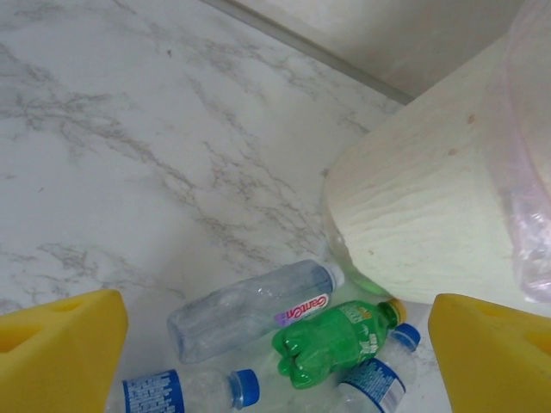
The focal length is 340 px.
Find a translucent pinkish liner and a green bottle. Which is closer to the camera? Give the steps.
Translucent pinkish liner: pixel (525, 172), depth ≈ 19.4 cm
Green bottle: pixel (336, 340), depth ≈ 32.6 cm
Comparison: 19.4 < 32.6
Answer: translucent pinkish liner
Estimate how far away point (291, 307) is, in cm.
31.9
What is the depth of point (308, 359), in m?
0.311
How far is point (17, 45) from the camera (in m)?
0.316
